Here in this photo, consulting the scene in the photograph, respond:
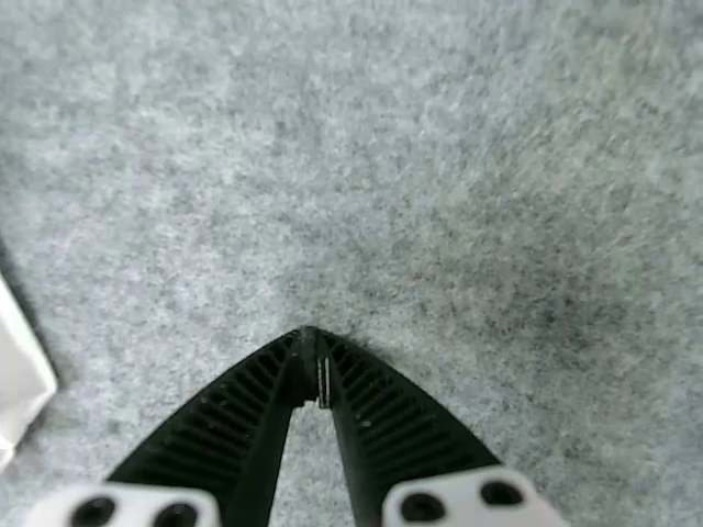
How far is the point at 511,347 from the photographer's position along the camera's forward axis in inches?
4.54

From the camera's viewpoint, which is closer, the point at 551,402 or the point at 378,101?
the point at 378,101

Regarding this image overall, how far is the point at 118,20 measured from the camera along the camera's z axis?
3.71 inches

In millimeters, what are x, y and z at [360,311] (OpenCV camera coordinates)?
(5, 12, 113)

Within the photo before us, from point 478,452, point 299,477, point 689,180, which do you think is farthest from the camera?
point 299,477

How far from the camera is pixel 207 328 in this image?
0.375 ft

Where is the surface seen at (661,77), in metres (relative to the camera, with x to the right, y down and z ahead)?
(0.063, -0.035, 0.097)

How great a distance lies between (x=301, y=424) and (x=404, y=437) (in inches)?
1.70

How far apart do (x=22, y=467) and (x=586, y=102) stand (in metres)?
0.157

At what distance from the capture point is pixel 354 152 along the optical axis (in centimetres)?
10.1

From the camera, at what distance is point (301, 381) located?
0.109 metres

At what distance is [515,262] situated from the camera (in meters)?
0.109

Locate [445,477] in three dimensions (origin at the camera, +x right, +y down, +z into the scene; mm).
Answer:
(16, 33, 76)

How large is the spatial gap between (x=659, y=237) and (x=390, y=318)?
60mm

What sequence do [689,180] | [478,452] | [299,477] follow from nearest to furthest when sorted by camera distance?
[478,452], [689,180], [299,477]

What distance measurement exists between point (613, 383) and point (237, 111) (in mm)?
105

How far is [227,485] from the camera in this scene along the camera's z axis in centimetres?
7.7

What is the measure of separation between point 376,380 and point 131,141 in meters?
0.069

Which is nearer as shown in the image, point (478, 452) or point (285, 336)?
point (478, 452)

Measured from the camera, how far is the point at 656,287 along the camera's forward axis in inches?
4.34

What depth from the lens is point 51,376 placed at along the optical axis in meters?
0.117

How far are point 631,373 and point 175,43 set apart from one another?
12.2cm

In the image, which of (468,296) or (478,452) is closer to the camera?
(478,452)
